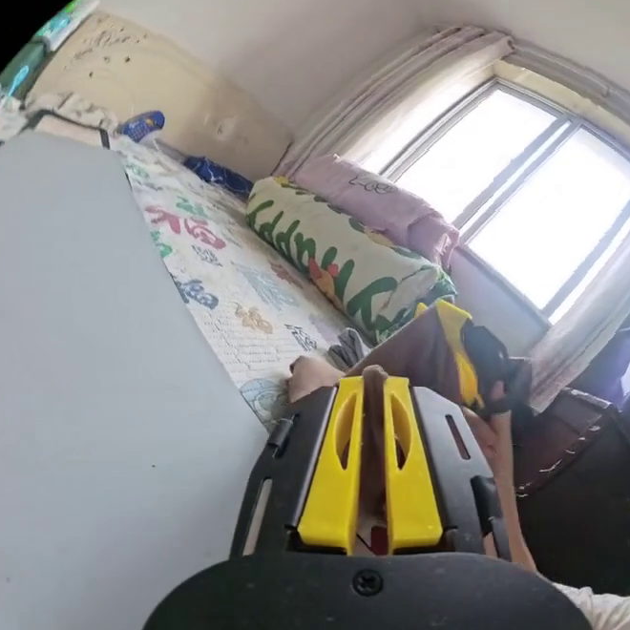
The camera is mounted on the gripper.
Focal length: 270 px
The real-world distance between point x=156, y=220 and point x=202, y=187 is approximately 133.3 cm.
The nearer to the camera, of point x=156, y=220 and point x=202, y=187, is point x=156, y=220.
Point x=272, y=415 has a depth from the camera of 41.4 cm.
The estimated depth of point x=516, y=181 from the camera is 213.6 cm.
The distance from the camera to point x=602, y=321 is 112.9 cm.
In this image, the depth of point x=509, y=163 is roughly 220.9 cm.
